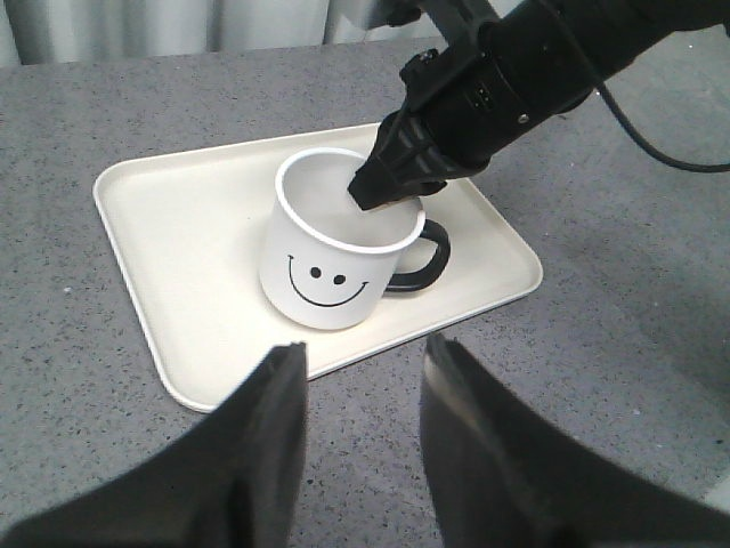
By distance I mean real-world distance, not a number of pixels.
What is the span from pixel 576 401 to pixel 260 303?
0.227m

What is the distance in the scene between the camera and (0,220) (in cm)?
37.7

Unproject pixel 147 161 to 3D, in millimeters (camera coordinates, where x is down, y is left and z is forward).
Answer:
(-67, 167, 430)

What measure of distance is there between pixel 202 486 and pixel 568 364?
15.17 inches

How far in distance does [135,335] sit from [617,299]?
0.372m

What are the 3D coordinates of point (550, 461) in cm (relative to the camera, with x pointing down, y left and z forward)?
(2.7, -2.3, 7.1)

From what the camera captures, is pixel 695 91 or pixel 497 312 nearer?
pixel 497 312

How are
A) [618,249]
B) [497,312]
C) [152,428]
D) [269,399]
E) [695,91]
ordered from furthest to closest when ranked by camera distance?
[695,91] > [618,249] > [497,312] > [152,428] > [269,399]

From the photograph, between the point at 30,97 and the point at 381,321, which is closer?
the point at 381,321

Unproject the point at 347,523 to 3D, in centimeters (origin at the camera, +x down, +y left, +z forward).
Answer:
(14.6, 1.0, 30.0)

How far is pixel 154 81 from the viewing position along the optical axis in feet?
1.705

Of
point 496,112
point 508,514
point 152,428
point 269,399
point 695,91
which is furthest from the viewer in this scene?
point 695,91

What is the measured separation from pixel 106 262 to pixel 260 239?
0.104m

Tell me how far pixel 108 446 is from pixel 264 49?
0.441 metres

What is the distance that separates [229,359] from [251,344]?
0.056ft

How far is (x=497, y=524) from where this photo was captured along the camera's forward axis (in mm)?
73

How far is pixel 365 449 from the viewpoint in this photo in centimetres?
32.9

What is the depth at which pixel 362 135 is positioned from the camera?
52.7 cm

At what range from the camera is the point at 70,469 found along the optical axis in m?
0.286

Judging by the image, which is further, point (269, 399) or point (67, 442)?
point (67, 442)

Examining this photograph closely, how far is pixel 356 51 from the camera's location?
25.50 inches

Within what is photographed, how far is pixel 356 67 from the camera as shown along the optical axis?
0.624m

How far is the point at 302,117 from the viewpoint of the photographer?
0.537 m
